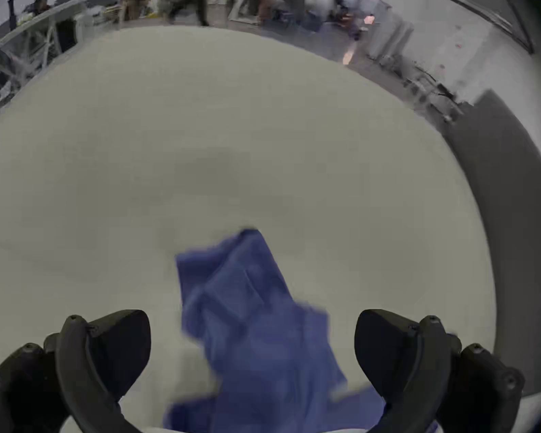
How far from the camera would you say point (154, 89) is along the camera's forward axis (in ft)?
0.919

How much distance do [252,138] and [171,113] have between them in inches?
5.69

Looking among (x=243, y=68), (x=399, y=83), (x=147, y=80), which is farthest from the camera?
(x=399, y=83)

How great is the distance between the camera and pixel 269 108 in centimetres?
34.0

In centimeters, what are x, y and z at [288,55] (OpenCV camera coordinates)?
(8.0, -58.2, 54.5)

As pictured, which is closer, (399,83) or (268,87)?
(268,87)

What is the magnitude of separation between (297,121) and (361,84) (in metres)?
0.597

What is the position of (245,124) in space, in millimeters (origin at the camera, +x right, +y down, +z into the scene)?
(-40, -152, 298)

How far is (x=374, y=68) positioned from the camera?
3369mm

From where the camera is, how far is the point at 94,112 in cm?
21.8

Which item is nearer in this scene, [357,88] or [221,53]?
[221,53]

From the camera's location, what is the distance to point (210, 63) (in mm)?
372

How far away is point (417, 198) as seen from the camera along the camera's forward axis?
39.3 cm

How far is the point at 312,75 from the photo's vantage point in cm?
50.4

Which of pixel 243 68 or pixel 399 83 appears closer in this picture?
pixel 243 68

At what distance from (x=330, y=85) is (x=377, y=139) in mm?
234

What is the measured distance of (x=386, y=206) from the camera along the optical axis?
329mm

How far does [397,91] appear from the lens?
3094 mm

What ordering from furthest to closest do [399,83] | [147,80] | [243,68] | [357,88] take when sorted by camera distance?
[399,83], [357,88], [243,68], [147,80]

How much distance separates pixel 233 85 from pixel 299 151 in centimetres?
21.4

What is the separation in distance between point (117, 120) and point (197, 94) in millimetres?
154

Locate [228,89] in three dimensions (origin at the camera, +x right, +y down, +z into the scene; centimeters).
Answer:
(-8.0, -25.9, 33.4)

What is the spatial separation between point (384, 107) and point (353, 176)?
0.552m
